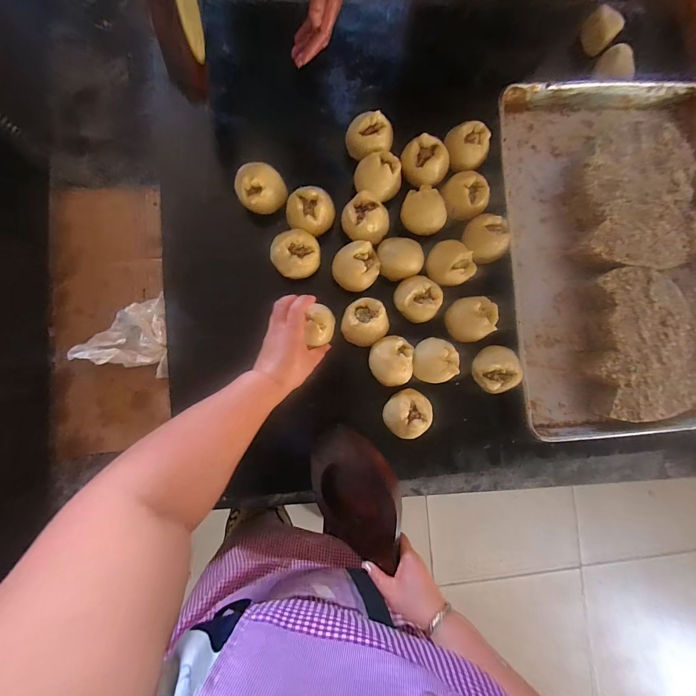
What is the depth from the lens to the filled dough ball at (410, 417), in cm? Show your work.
Edge pixels: (407, 388), (407, 439)
Physical span across the line of sight ≈ 8.3 cm
Span in the image = 439 − 388 = 51 px
Focal length ≈ 330 px
Depth = focal length × physical span / span in the image = 330 × 8.3 / 51 = 53.7 cm
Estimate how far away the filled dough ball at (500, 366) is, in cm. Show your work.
Edge pixels: (471, 369), (522, 369)
Physical span across the line of sight ≈ 8.4 cm
Span in the image = 522 − 471 = 51 px
Depth = focal length × physical span / span in the image = 330 × 8.4 / 51 = 54.4 cm
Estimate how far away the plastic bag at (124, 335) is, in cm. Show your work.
Edge pixels: (66, 354), (167, 354)
Physical span across the line of sight ≈ 15.4 cm
Span in the image = 167 − 66 = 101 px
Depth = focal length × physical span / span in the image = 330 × 15.4 / 101 = 50.3 cm
